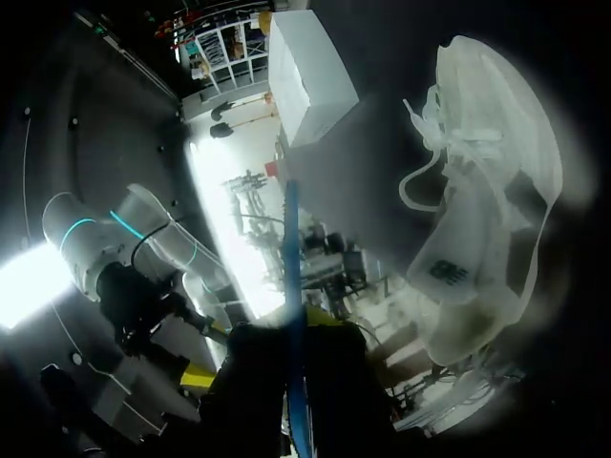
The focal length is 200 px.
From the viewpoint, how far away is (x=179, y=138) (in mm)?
3900

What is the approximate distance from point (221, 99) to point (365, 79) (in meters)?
4.98

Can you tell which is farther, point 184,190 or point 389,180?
point 184,190

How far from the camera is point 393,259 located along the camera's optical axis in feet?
1.37

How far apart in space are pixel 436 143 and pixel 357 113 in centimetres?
29.0

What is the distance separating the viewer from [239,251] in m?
4.56

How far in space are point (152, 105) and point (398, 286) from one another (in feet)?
17.43

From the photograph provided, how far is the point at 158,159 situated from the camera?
10.918 ft

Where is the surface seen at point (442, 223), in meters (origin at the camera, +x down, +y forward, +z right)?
(-0.005, 0.107, 0.092)

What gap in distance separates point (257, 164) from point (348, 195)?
161.26 inches

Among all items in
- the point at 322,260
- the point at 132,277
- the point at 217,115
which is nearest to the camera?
the point at 132,277

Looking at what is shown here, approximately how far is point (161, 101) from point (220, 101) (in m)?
1.45

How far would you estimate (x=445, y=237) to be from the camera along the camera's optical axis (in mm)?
103

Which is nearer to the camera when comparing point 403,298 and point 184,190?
point 403,298

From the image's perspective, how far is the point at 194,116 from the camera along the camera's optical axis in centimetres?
384.4

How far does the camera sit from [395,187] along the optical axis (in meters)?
0.33

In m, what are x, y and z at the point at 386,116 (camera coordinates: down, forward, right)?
(-0.185, 0.266, 0.139)

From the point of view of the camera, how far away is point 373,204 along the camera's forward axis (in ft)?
1.44

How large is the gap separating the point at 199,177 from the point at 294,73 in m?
4.64

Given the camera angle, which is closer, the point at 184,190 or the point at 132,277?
the point at 132,277

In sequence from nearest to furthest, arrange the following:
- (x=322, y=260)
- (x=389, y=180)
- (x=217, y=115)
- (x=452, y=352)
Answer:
(x=452, y=352), (x=389, y=180), (x=322, y=260), (x=217, y=115)

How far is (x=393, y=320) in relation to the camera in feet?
7.35

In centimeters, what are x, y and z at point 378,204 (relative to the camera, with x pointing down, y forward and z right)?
(-5.9, 41.3, 17.1)
